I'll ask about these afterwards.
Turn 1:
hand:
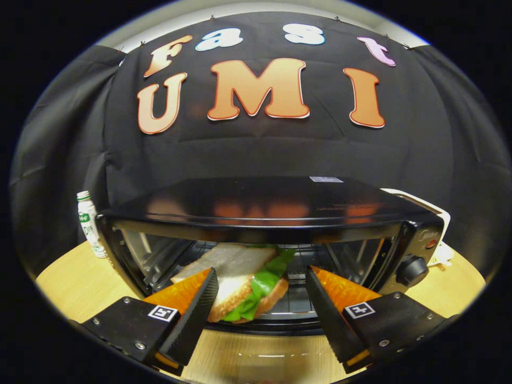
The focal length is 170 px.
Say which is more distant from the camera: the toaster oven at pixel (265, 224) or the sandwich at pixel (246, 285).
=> sandwich
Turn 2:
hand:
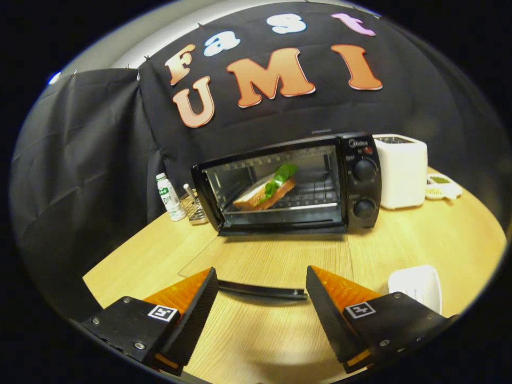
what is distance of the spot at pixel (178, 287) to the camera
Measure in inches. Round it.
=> 4
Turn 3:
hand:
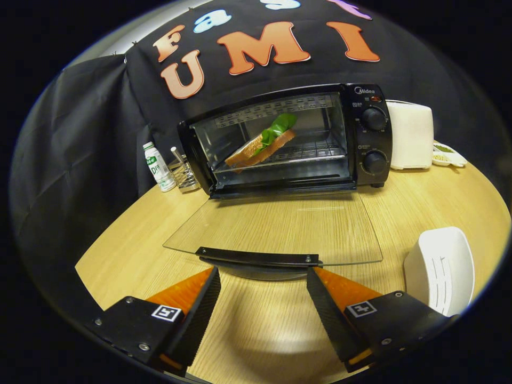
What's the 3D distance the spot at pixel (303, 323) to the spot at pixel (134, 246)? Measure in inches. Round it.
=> 15
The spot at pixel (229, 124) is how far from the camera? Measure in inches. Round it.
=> 10
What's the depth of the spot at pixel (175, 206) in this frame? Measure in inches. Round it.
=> 16
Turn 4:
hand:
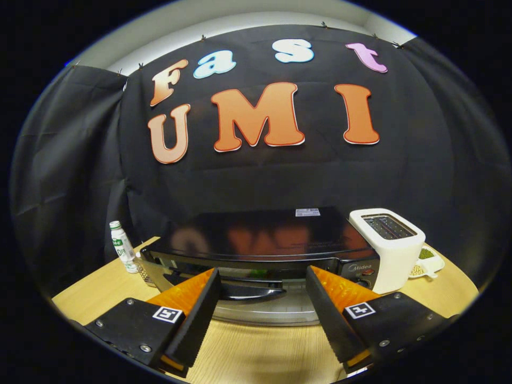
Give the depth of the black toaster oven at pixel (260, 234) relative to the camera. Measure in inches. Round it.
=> 10
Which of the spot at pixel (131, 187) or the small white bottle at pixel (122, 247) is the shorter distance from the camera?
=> small white bottle at pixel (122, 247)
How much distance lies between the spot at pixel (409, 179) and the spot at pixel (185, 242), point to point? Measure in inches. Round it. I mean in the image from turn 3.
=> 17
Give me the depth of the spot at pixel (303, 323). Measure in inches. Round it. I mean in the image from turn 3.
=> 4
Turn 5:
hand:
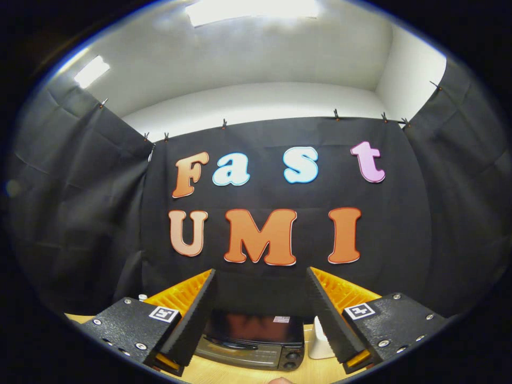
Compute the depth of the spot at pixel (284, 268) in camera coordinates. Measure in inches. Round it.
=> 27
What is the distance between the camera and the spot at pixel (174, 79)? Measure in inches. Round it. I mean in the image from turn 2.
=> 28
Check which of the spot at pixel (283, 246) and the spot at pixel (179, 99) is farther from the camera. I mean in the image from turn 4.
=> spot at pixel (179, 99)
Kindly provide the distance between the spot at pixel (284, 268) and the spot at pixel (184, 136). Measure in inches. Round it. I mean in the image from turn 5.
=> 47
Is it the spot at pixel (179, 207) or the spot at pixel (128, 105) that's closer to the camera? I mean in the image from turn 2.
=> spot at pixel (179, 207)
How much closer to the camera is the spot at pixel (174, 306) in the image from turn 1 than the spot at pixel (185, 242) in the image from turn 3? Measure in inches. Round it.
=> 8
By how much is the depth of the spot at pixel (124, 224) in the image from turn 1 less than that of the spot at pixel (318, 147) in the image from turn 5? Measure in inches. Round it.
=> 30
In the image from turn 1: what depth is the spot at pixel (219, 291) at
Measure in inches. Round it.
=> 5
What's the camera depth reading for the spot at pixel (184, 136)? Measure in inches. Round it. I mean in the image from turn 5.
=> 46
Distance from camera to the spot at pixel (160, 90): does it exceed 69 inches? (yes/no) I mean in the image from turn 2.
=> no
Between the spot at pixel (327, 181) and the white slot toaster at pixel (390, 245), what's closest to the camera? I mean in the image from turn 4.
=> white slot toaster at pixel (390, 245)
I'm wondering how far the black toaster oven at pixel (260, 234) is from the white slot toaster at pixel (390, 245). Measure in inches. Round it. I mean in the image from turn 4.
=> 8
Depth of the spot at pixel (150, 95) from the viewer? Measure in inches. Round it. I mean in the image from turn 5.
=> 79
